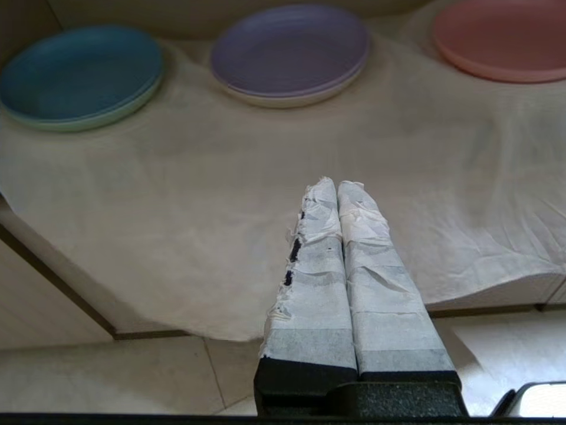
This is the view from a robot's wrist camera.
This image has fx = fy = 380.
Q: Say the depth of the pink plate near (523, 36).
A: Approximately 47.1 cm.
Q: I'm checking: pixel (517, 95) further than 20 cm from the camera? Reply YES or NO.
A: YES
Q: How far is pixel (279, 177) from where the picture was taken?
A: The depth is 42.7 cm.
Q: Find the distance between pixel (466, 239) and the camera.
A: I'd estimate 42.8 cm.
